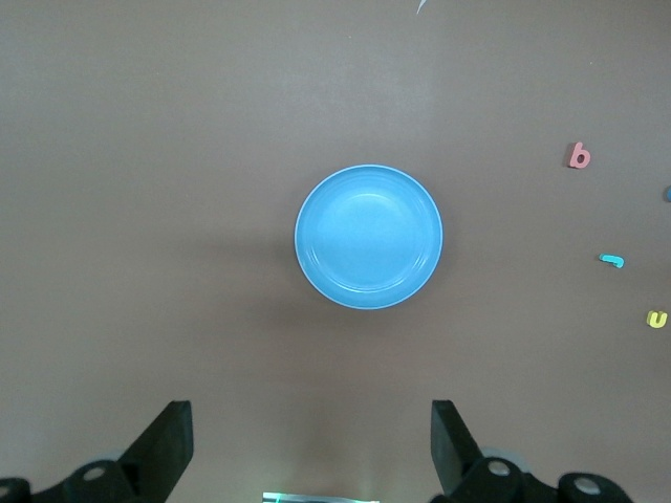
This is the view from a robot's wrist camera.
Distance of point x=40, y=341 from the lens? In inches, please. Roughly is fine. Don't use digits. Twenty-four inches.
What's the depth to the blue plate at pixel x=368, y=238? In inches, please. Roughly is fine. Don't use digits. Twenty-two inches.
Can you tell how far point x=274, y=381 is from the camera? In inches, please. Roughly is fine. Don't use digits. Twenty-four inches.
